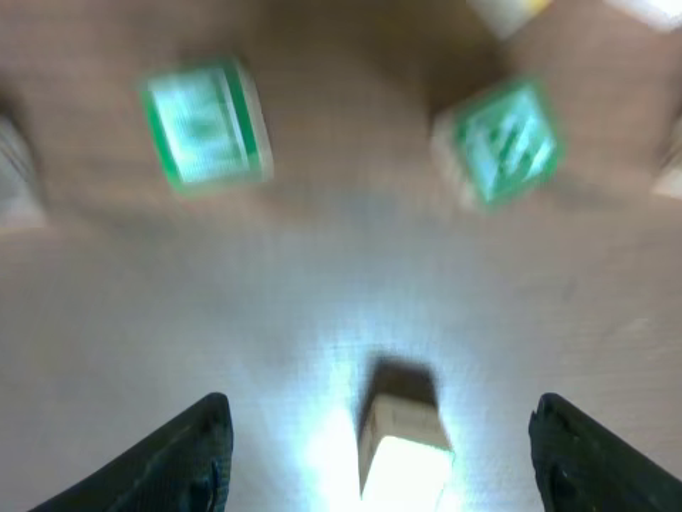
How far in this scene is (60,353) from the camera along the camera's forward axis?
7.57 inches

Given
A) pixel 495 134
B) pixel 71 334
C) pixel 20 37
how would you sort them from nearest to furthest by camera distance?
pixel 495 134 < pixel 20 37 < pixel 71 334

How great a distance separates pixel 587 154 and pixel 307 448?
171mm

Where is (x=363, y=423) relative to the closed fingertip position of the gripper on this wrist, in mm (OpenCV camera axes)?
(3, 39, 106)

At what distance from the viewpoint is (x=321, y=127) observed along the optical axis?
17.5cm

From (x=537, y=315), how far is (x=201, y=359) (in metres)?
0.14

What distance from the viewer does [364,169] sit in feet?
0.58

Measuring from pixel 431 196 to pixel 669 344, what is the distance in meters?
0.13

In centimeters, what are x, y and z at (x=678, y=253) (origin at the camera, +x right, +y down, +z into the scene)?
(14.6, -0.1, 18.7)

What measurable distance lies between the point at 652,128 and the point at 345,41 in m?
0.13

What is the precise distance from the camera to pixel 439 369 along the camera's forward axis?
7.71 inches

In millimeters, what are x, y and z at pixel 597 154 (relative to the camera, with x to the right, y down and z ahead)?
(104, -41, 178)

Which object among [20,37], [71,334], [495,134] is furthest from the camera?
[71,334]

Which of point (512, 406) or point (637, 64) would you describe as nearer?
point (637, 64)

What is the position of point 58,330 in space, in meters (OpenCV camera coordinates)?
(-0.111, 0.029, 0.190)

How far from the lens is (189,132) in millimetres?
146

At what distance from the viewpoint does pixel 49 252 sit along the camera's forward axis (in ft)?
0.60

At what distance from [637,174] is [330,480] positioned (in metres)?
0.19

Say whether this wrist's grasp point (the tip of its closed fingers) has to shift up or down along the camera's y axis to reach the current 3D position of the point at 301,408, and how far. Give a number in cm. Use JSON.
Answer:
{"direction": "down", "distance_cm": 3.1}

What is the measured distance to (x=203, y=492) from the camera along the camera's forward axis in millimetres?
86

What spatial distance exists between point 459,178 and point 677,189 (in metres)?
0.10

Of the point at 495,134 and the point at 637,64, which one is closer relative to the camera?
the point at 495,134

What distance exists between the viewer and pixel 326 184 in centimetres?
17.9

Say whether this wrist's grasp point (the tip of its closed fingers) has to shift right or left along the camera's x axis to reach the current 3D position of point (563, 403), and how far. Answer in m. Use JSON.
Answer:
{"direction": "right", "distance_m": 0.034}

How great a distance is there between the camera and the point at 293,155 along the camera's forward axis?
17.7 cm

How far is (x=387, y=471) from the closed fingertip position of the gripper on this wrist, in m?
0.09

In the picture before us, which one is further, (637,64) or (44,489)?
(44,489)
